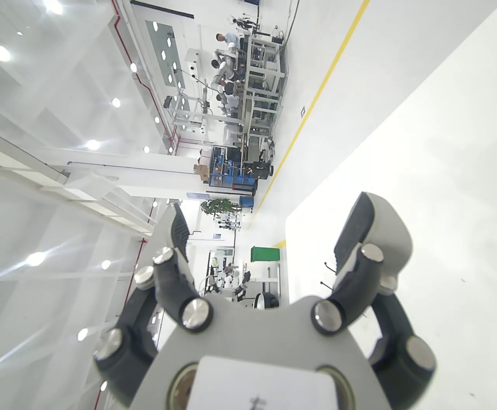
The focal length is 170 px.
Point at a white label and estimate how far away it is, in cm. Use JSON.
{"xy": [225, 383], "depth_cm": 4.4}
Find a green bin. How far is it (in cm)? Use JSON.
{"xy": [258, 254], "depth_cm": 287.3}
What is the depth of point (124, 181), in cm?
534.0
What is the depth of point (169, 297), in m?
0.066
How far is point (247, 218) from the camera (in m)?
6.436
